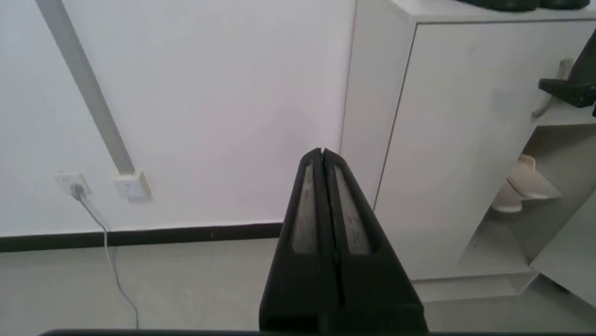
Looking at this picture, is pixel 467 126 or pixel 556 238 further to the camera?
pixel 556 238

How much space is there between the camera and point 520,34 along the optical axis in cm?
35.3

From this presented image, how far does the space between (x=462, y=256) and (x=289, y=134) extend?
51.0cm

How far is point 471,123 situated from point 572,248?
0.43 meters

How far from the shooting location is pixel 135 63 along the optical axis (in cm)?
56.8

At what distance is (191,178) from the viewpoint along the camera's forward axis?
29.02 inches

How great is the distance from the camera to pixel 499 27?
13.58 inches

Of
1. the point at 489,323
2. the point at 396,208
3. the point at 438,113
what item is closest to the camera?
the point at 438,113

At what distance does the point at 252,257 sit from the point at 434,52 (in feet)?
2.23

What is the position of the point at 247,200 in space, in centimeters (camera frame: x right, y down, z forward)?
(-13.1, 8.4, 79.7)

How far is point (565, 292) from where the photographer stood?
822mm

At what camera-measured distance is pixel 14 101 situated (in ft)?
1.92

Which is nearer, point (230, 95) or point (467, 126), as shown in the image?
point (467, 126)

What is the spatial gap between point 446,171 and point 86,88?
0.66 m

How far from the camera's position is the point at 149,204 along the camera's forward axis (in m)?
0.77

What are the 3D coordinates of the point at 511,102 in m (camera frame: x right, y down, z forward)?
(0.285, -0.087, 0.410)

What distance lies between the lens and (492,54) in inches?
14.33

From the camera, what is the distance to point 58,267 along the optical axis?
801 millimetres

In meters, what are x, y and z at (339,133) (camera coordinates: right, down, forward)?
(0.092, -0.078, 0.698)

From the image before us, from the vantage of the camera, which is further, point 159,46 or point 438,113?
point 159,46

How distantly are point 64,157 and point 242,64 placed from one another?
1.474ft

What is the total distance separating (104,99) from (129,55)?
112 millimetres

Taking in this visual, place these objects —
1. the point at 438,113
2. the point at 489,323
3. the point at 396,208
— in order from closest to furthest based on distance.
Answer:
the point at 438,113 < the point at 396,208 < the point at 489,323
